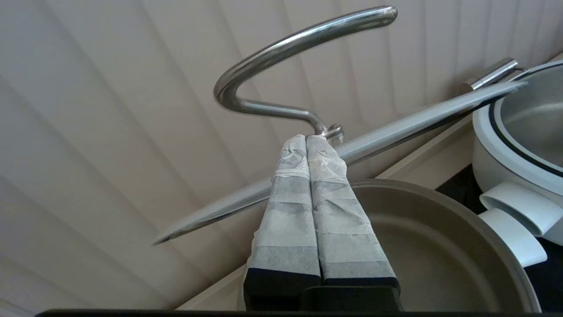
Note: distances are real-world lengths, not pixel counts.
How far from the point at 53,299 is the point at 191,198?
0.729 feet

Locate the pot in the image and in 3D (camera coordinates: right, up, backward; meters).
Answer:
(440, 246), at (0.200, -0.107, -0.360)

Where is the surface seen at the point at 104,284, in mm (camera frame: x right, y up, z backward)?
(-254, -174, -402)

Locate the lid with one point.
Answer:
(395, 128)

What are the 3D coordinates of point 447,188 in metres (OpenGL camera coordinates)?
(0.267, -0.042, -0.458)

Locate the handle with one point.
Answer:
[286, 44]

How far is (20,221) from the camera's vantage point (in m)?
0.310

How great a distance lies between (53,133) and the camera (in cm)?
28.4

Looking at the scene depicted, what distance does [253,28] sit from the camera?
321 mm

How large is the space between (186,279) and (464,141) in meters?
0.547

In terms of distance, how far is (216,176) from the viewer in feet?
1.300

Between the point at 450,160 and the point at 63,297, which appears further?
the point at 450,160

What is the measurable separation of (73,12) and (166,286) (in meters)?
0.395

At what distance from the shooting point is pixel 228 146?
382 mm

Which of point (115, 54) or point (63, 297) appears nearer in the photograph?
point (115, 54)

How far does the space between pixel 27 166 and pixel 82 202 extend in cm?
6.7

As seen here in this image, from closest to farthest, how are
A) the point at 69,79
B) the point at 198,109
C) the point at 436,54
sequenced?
the point at 69,79, the point at 198,109, the point at 436,54

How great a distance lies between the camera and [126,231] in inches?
14.75

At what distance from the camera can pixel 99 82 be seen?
0.281 m

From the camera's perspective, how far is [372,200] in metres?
0.402
